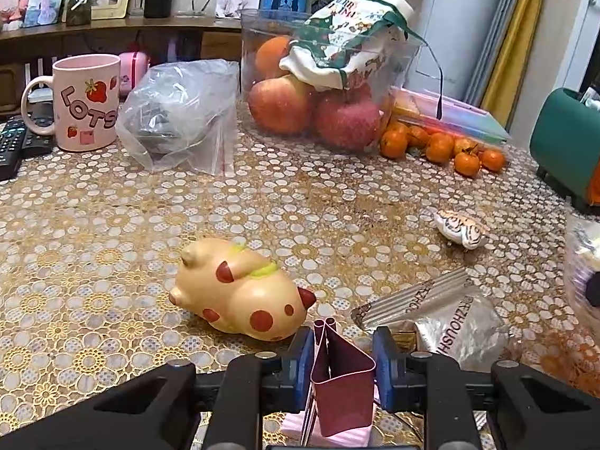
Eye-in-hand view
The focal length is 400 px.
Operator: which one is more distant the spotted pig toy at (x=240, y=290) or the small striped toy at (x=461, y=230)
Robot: Probably the small striped toy.
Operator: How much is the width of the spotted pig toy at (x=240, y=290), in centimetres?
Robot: I'd estimate 4.7 centimetres.
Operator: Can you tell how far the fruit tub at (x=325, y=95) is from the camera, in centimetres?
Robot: Close to 43.7 centimetres.
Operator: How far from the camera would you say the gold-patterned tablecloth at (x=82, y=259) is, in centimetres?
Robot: Close to 23.9 centimetres.
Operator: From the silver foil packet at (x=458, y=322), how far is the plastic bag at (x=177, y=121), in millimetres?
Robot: Close to 305 millimetres.
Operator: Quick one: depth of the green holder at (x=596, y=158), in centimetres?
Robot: Somewhere near 43.9 centimetres.
